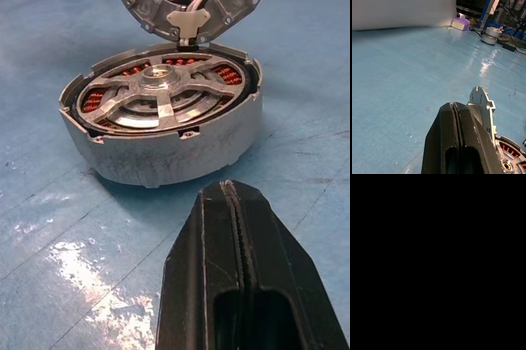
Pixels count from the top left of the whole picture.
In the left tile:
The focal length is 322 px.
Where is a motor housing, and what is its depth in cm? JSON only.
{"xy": [167, 135], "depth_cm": 12.3}
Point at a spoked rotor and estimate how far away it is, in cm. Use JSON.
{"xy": [160, 93], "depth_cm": 15.3}
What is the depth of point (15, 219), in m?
0.145
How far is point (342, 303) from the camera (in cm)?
10.2
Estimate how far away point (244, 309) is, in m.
0.062
